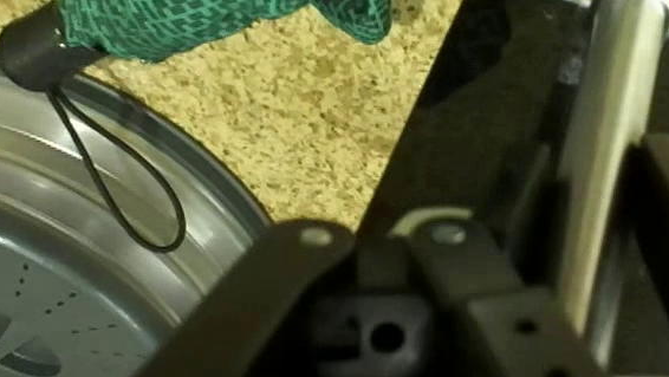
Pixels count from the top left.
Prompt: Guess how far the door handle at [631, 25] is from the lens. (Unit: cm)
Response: 17.3cm

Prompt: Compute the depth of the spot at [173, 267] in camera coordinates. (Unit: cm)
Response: 43.7cm

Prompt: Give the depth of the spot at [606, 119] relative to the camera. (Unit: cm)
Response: 16.0cm

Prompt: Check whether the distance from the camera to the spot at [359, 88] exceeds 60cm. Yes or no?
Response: no

